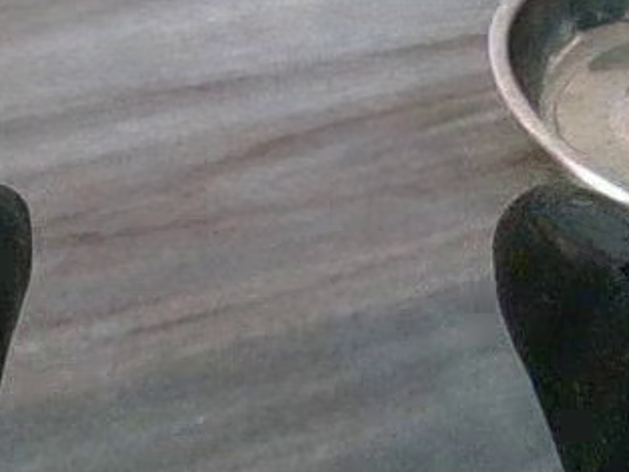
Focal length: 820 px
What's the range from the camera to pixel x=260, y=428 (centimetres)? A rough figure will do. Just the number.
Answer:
17
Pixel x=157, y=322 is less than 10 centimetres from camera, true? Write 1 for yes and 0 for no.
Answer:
0
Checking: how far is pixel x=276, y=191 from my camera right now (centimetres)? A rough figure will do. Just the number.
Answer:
24
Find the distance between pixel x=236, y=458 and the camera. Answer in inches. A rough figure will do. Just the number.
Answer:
7
